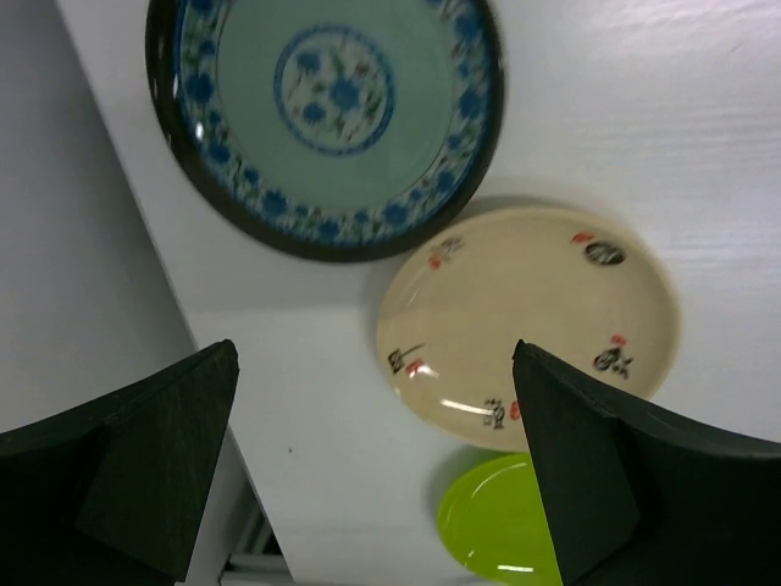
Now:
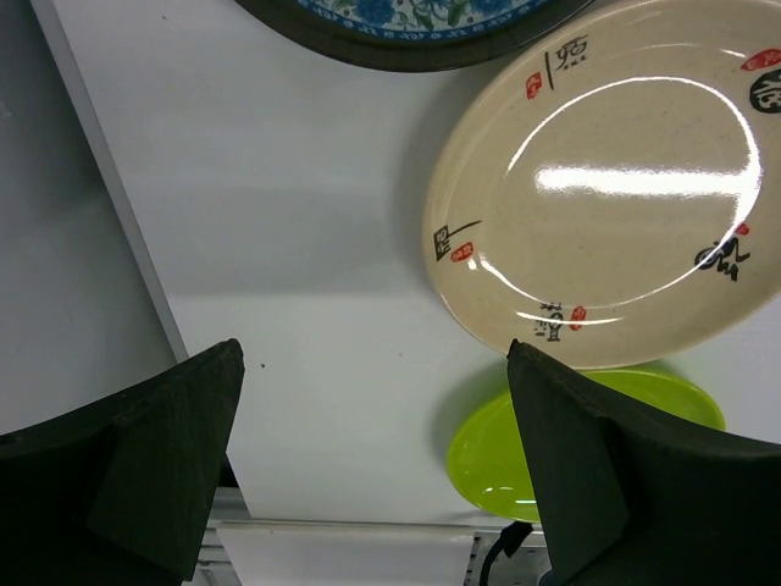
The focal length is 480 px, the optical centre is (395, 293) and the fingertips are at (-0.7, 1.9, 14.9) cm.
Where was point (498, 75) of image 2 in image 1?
[408, 259]
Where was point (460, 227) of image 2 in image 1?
[409, 350]
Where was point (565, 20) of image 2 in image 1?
[441, 228]
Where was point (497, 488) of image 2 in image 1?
[477, 552]
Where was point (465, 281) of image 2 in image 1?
[420, 387]
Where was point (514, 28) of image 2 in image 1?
[409, 235]
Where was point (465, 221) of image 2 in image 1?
[411, 345]
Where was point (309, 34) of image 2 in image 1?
[289, 246]
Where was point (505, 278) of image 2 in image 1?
[453, 383]
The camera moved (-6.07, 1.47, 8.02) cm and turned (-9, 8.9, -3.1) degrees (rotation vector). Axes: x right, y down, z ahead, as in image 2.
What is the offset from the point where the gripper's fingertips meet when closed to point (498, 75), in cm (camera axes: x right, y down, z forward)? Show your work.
Match in image 1: (408, 259)
Lens distortion: small
With the camera's turn undone = (408, 259) rotated by (9, -8.9, 3.1) degrees = (336, 180)
Parallax in x = 336 - 498 = -162 px
Pixels from centre = 336 - 395 = -59 px
Depth = (focal length * move right - pixels from centre * move ahead) / parallax = (480 * (-6.07) - (-59) * 8.02) / (-162) = (-2913.6 - (-473.18)) / (-162) = -2440.42 / (-162) = 15.1 cm
Right of the camera = (x - centre x) * depth / focal length = (498 - 395) * 15.1 / 480 = 3.2 cm
Down from the camera = (y - centre y) * depth / focal length = (75 - 293) * 15.1 / 480 = -6.9 cm
From the fingertips = (right, down, depth) - fingertips = (3.2, -6.9, 15.1) - (-0.7, 1.9, 14.9) = (3.9, -8.8, 0.2) cm
Between the fingers? no
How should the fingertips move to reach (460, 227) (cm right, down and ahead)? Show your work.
Match in image 1: (409, 350)
Lens distortion: small
With the camera's turn undone = (409, 350) rotated by (9, -8.9, 3.1) degrees = (333, 273)
Parallax in x = 333 - 460 = -127 px
Pixels from centre = 333 - 395 = -62 px
Depth = (focal length * move right - pixels from centre * move ahead) / parallax = (480 * (-6.07) - (-62) * 8.02) / (-127) = (-2913.6 - (-497.24)) / (-127) = -2416.36 / (-127) = 19.0 cm
Right of the camera = (x - centre x) * depth / focal length = (460 - 395) * 19.0 / 480 = 2.6 cm
Down from the camera = (y - centre y) * depth / focal length = (227 - 293) * 19.0 / 480 = -2.6 cm
From the fingertips = (right, down, depth) - fingertips = (2.6, -2.6, 19.0) - (-0.7, 1.9, 14.9) = (3.3, -4.5, 4.1) cm
Between the fingers? no
